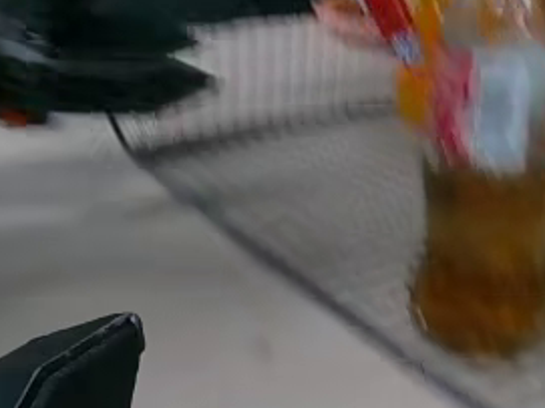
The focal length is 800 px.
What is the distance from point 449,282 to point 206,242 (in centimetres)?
13.8

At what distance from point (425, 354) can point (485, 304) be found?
3.2cm

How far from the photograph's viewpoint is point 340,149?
492 millimetres

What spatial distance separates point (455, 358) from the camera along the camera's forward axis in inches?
11.45

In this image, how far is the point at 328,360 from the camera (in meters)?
0.292

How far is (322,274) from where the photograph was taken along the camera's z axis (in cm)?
35.2

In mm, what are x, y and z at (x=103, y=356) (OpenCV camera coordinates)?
(-19, 17, 89)

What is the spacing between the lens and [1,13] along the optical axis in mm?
349

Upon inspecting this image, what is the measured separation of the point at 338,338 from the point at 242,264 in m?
0.073

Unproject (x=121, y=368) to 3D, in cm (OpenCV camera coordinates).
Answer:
(-1.8, 1.9, 9.4)

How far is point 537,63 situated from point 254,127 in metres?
0.293

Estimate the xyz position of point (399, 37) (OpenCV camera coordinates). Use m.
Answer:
(0.080, -0.104, 0.503)

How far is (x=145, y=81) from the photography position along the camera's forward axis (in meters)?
0.360

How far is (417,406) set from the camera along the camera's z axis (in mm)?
266

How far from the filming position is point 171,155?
493 mm

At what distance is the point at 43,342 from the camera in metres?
0.087
